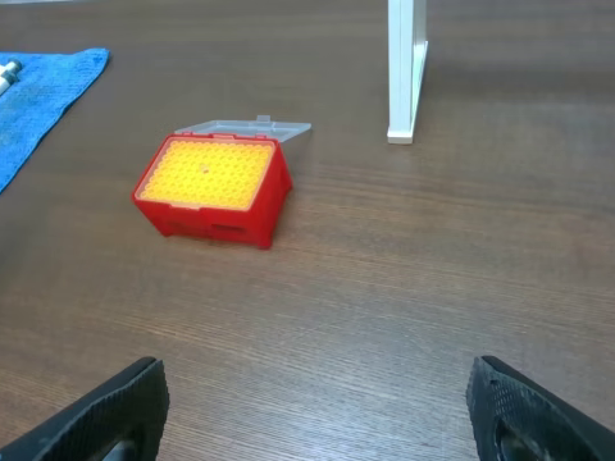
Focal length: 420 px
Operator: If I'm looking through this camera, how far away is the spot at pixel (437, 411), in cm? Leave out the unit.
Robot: 28.6
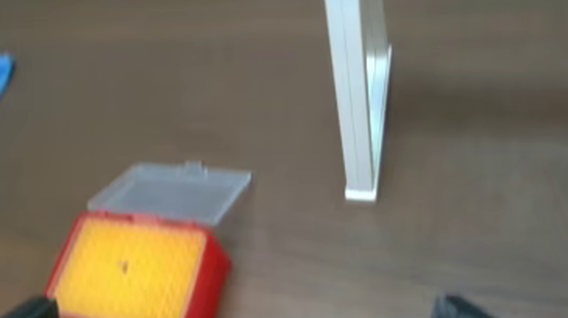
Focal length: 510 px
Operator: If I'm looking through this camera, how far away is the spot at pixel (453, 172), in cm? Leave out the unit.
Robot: 43.2
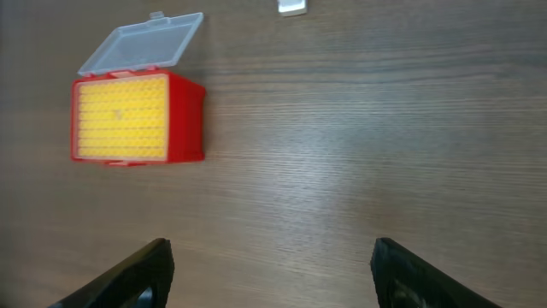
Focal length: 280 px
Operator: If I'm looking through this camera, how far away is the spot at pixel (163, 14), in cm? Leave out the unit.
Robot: 32.7
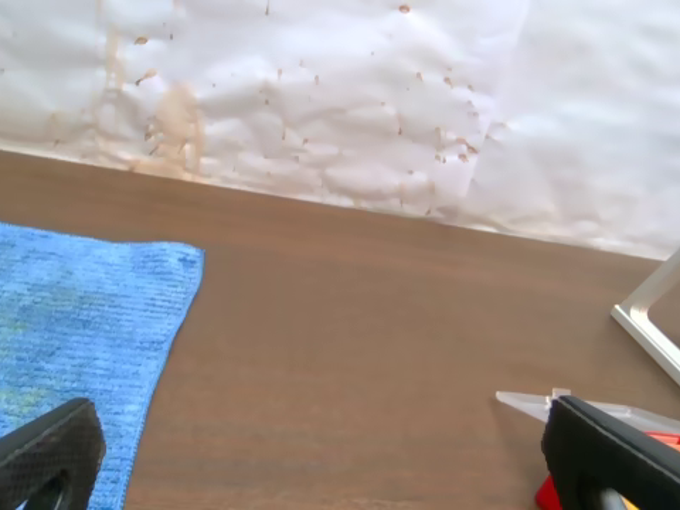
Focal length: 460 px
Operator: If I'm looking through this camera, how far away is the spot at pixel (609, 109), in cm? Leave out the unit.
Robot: 60.9
